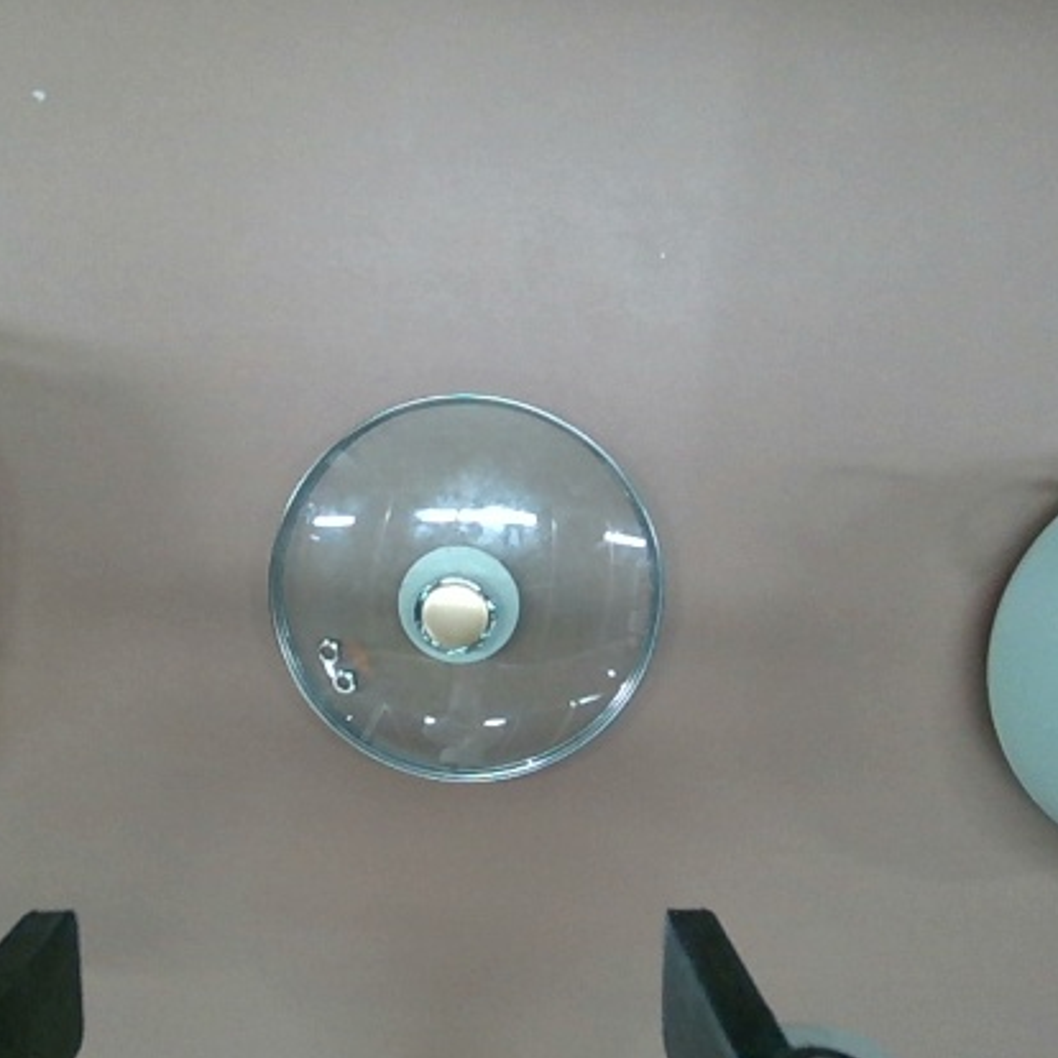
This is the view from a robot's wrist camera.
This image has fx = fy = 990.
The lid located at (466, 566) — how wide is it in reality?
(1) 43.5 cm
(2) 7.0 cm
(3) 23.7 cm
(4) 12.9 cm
(3)
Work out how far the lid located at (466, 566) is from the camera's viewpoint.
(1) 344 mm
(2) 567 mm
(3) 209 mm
(2)
